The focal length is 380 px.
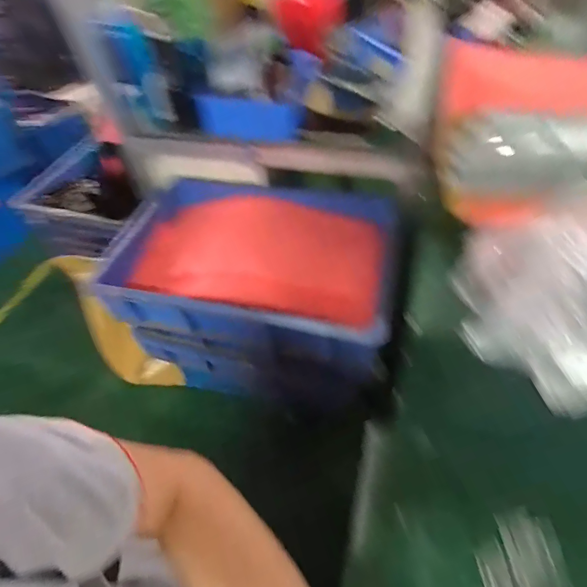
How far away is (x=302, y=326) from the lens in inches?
27.55

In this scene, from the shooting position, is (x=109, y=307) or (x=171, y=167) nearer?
(x=109, y=307)

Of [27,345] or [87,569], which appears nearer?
[87,569]

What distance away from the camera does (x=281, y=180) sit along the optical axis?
953mm

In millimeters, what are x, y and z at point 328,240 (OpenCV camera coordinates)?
(101, -153, 1101)

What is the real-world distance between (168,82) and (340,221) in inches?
21.58

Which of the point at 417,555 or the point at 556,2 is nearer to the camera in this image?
the point at 417,555

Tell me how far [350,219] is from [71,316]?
1341 millimetres

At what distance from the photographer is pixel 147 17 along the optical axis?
75.3cm

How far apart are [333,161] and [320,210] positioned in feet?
0.629

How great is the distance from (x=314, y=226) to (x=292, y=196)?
111 mm

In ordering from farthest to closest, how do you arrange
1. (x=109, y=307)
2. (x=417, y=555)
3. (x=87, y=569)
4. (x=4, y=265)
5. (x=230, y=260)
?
(x=4, y=265)
(x=230, y=260)
(x=109, y=307)
(x=417, y=555)
(x=87, y=569)

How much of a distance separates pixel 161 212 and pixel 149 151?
15.1cm

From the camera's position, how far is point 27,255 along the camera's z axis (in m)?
1.624

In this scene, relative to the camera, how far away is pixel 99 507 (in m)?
0.240

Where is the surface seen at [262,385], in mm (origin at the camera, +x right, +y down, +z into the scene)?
(-100, 293, 1217)

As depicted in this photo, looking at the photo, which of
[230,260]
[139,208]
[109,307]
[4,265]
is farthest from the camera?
[4,265]

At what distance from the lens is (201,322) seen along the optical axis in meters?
0.786

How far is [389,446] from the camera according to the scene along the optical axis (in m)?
0.430

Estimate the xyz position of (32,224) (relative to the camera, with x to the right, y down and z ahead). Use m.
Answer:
(-0.826, -0.219, 1.205)

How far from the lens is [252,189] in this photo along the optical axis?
100.3 centimetres

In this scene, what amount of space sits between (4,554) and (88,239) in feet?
3.910

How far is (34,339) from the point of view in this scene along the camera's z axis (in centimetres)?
164.0
